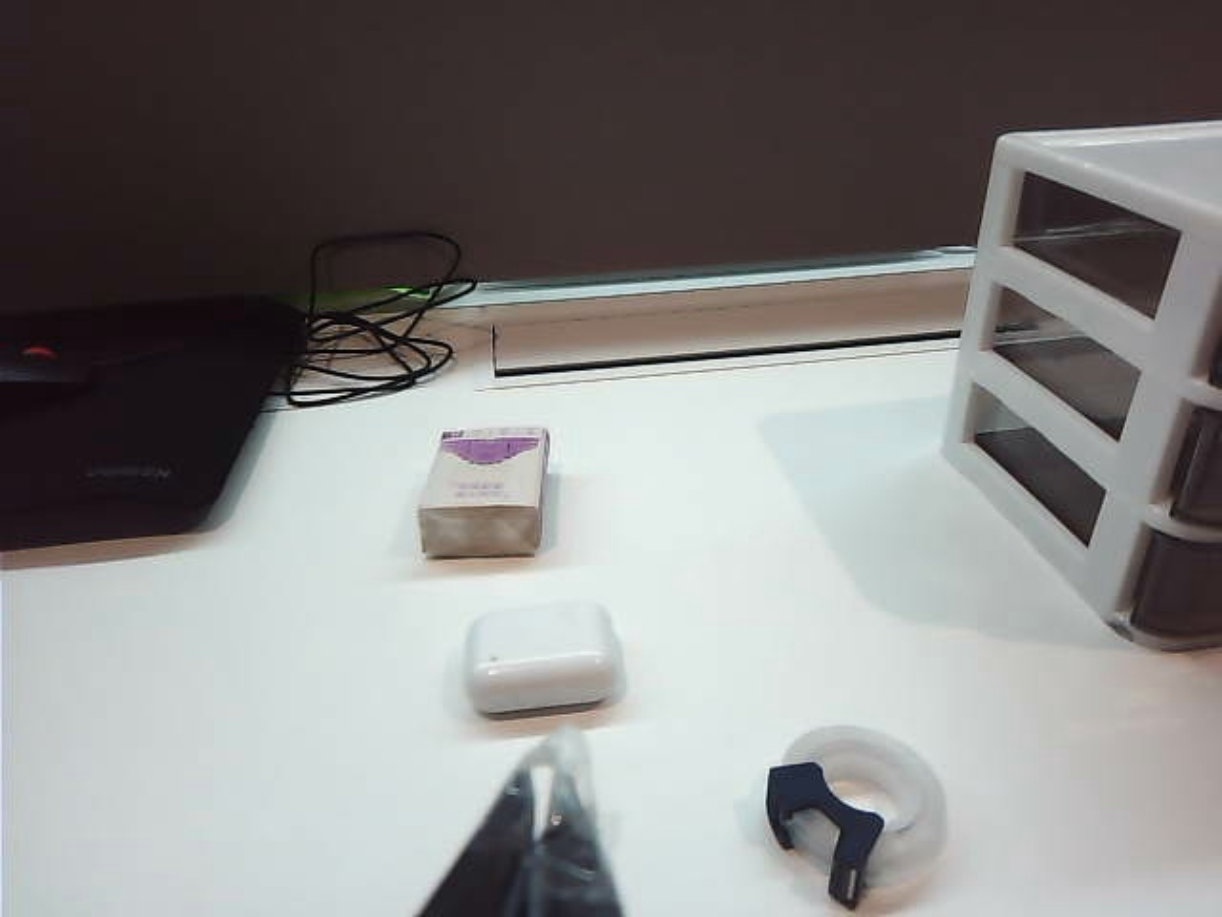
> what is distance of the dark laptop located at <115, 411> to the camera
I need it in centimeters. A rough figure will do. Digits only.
47
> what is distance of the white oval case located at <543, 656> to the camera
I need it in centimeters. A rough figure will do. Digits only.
30
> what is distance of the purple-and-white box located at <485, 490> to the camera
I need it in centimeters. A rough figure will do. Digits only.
39
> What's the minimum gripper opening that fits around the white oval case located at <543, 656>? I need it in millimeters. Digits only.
39
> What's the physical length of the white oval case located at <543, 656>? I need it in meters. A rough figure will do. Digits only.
0.06
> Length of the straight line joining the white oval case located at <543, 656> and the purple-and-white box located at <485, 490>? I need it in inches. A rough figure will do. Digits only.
4
